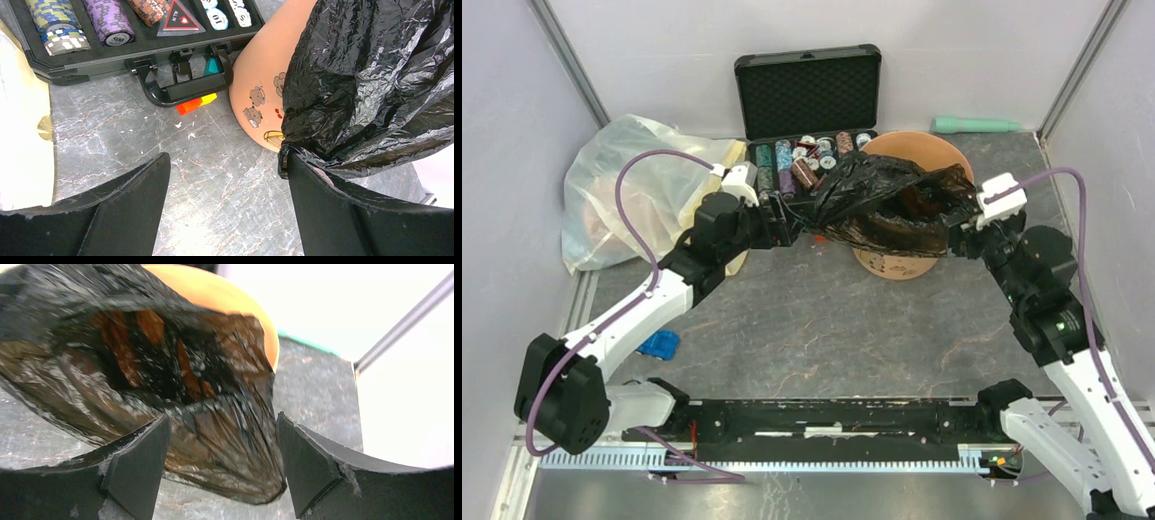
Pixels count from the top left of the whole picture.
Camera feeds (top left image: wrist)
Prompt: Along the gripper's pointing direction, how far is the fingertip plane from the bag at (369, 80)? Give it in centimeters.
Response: I'd say 2.8 centimeters.

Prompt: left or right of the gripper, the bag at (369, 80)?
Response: Should be right.

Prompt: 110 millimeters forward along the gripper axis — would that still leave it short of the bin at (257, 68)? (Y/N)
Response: Y.

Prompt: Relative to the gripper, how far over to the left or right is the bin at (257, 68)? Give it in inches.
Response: Something like 1.5 inches to the right.

